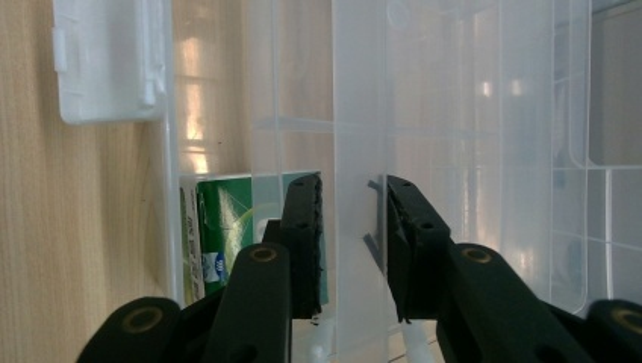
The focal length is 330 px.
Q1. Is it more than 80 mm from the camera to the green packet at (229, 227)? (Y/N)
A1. Y

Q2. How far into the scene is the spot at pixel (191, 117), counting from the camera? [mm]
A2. Roughly 234 mm.

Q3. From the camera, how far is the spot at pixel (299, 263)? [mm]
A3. It's 79 mm away.

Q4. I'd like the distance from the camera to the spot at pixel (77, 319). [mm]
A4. Its depth is about 199 mm.

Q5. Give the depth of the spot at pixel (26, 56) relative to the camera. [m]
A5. I'd say 0.184 m.

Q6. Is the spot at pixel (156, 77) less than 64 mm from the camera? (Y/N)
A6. N

